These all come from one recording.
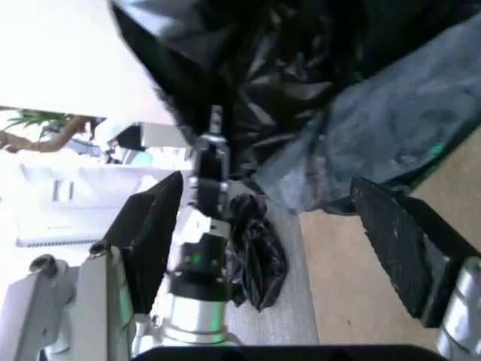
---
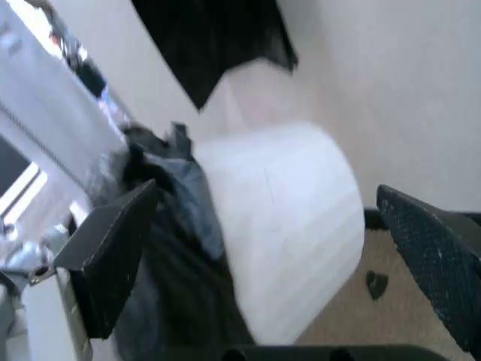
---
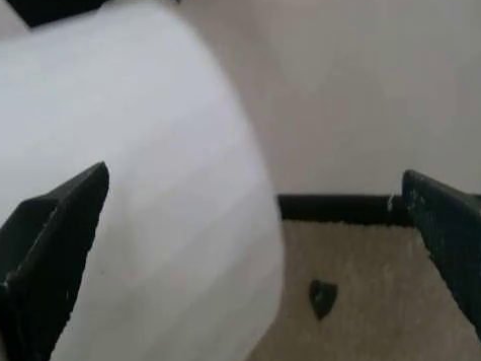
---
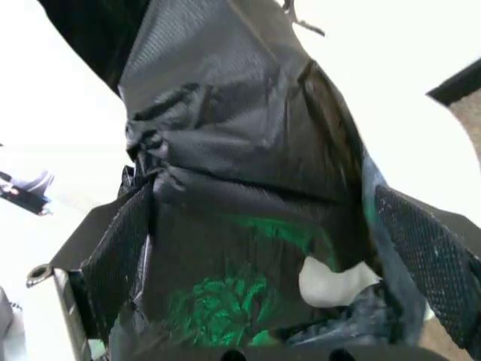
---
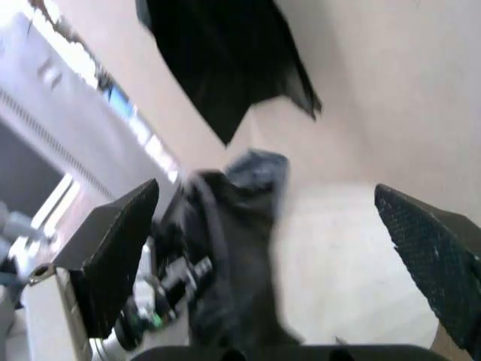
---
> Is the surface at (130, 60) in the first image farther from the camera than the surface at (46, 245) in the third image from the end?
yep
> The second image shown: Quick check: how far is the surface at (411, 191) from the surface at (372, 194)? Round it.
8cm
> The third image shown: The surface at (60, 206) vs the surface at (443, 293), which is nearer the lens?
the surface at (60, 206)
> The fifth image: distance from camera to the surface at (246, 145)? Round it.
65cm
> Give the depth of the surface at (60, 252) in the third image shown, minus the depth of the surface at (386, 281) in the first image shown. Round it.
-46cm
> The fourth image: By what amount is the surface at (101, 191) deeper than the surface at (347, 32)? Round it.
30cm
